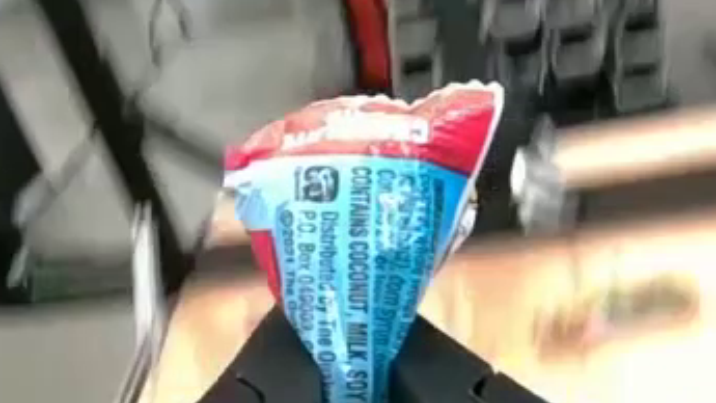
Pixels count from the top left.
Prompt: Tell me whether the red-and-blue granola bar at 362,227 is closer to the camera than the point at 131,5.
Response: yep

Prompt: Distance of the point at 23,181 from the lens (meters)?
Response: about 3.01 metres

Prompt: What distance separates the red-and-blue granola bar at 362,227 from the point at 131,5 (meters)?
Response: about 5.21 metres

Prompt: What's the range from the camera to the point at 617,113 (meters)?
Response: about 2.35 metres

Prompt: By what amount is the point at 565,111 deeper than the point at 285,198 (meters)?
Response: about 2.33 metres

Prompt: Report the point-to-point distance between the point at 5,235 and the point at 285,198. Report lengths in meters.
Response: about 0.81 metres

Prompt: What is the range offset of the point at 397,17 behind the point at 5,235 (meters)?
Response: about 1.52 metres

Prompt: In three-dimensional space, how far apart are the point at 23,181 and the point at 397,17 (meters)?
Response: about 1.93 metres

